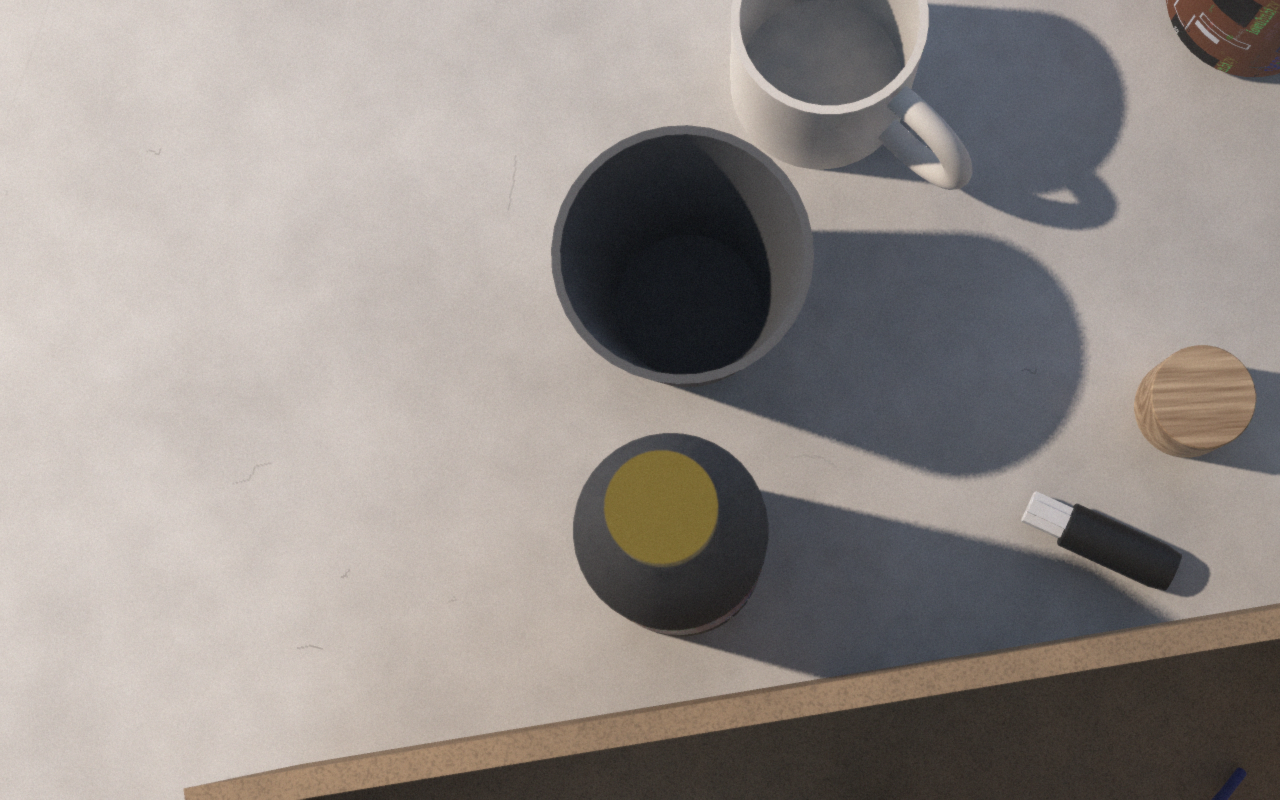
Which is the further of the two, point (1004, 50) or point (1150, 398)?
point (1004, 50)

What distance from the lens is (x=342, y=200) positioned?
82.1 centimetres

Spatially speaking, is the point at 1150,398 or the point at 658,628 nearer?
the point at 658,628

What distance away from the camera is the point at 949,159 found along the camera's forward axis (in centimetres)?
74.8

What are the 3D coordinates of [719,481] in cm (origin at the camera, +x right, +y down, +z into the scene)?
(2.3, 2.4, 63.4)

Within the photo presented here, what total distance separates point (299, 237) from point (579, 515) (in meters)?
0.219

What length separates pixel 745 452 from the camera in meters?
0.803

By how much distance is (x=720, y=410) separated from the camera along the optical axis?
80.5 cm

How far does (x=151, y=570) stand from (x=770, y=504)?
0.760 ft

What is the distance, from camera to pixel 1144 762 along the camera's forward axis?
780mm

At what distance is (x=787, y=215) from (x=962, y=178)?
0.076m

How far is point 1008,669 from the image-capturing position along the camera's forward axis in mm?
621

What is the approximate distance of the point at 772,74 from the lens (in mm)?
816

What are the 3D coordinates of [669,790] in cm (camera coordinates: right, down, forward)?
(1.1, 14.2, 78.5)

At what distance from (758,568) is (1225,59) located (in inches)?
11.24

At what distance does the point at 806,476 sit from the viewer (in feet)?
2.627
